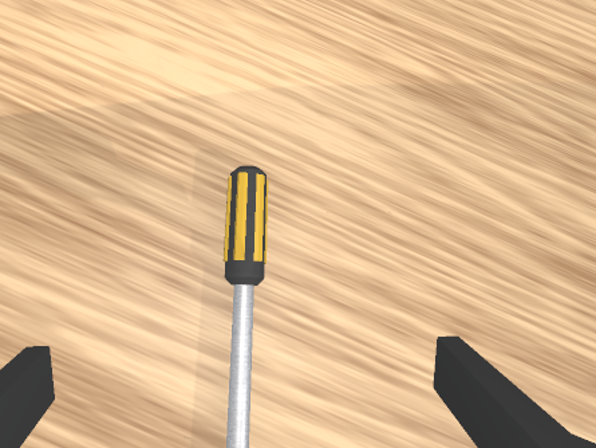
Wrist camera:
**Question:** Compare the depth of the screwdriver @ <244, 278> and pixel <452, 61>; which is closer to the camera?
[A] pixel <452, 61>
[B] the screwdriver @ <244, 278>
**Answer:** [B] the screwdriver @ <244, 278>

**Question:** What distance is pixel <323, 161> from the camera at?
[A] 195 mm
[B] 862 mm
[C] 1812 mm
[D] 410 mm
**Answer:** [A] 195 mm

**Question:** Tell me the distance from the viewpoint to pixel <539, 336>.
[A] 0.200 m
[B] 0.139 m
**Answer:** [A] 0.200 m

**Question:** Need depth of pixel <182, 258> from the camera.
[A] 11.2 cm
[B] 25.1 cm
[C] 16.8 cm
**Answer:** [C] 16.8 cm

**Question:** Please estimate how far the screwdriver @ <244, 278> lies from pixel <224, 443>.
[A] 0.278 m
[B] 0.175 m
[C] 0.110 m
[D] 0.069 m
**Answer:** [D] 0.069 m

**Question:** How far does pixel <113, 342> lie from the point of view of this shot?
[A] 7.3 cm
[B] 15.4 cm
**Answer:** [B] 15.4 cm

